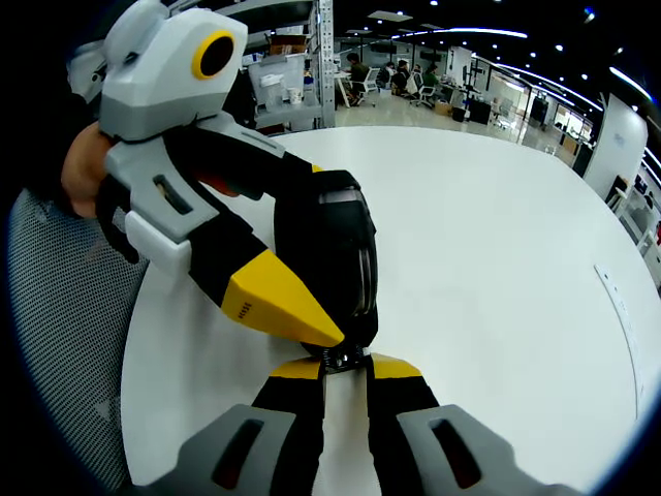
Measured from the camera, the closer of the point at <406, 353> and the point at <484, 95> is the point at <406, 353>.
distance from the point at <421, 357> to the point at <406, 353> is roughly 0.4 in
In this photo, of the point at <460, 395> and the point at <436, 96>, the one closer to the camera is the point at <460, 395>.
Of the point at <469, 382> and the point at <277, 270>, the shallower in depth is the point at <277, 270>.
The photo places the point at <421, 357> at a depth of 4.7 in.
